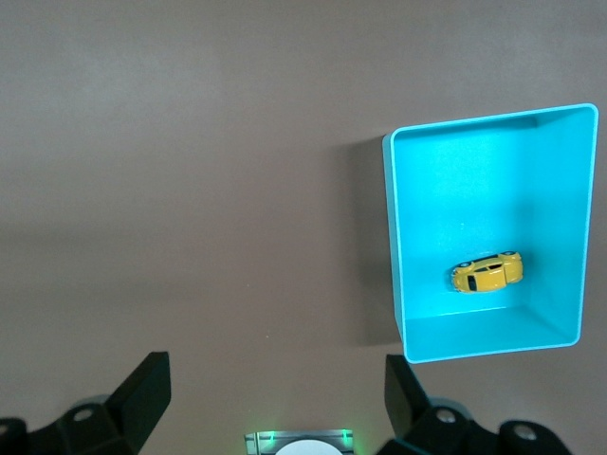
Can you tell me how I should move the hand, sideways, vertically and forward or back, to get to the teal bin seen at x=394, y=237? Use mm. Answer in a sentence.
To land the fingertips on the teal bin seen at x=394, y=237, translate the gripper 134 millimeters to the right, 9 millimeters up and 338 millimeters forward.

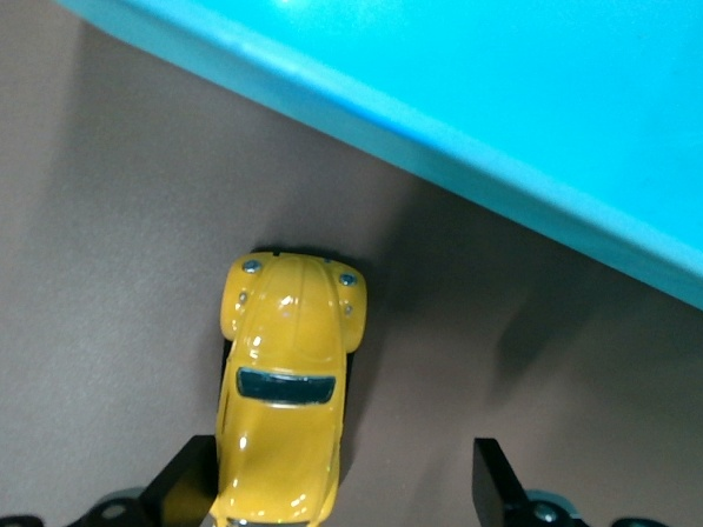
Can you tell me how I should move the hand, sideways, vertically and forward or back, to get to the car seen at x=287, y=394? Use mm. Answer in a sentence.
To land the fingertips on the car seen at x=287, y=394, translate the gripper 18 millimeters to the left, 28 millimeters up and 19 millimeters back.

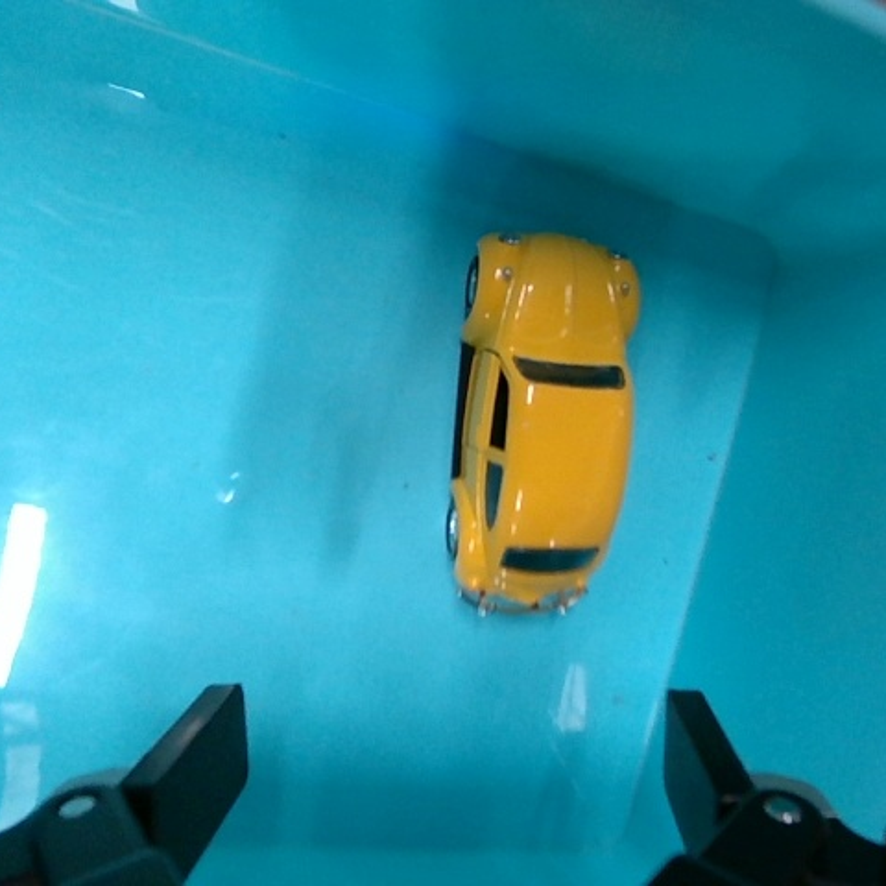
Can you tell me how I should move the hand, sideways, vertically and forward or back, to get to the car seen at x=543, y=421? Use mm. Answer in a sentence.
To land the fingertips on the car seen at x=543, y=421, translate the gripper 20 millimeters to the right, 63 millimeters up and 28 millimeters forward.

